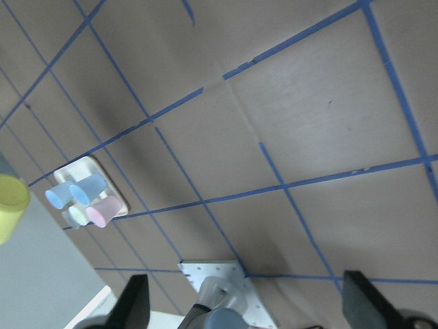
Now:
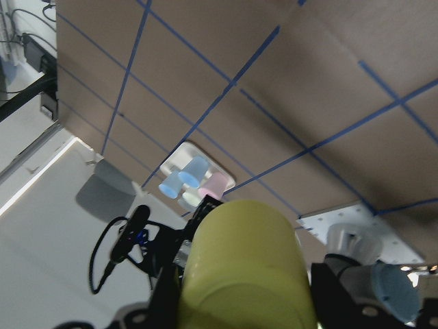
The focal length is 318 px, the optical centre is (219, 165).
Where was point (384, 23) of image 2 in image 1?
[285, 120]
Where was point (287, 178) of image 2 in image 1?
[177, 221]
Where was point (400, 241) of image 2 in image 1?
[261, 306]
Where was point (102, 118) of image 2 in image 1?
[5, 102]
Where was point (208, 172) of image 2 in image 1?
[103, 193]
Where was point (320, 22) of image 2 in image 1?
[237, 99]
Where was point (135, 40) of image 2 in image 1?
[64, 42]
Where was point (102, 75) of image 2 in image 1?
[19, 61]
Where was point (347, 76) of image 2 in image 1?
[248, 151]
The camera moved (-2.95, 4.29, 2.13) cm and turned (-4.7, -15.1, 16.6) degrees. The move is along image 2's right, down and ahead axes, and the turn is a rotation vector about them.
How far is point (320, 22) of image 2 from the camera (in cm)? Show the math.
In image 1: (237, 99)
Lens distortion: small
Without the rotation = (237, 99) rotated by (4.7, 15.1, -16.6) degrees = (299, 53)
Shift in y = 53 - 22 = 31 px
Pixels from centre = 53 - 165 = -112 px
Depth = (focal length * move down - pixels from centre * move ahead) / shift = (318 * 4.29 - (-112) * 2.13) / 31 = (1364.22 - (-238.56)) / 31 = 1602.78 / 31 = 51.7 cm
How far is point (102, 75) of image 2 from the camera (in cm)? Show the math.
In image 1: (19, 61)
Lens distortion: small
Without the rotation = (19, 61) rotated by (4.7, 15.1, -16.6) degrees = (96, 91)
Shift in y = 91 - 75 = 16 px
Pixels from centre = 91 - 165 = -74 px
Depth = (focal length * move down - pixels from centre * move ahead) / shift = (318 * 4.29 - (-74) * 2.13) / 16 = (1364.22 - (-157.62)) / 16 = 1521.84 / 16 = 95.1 cm
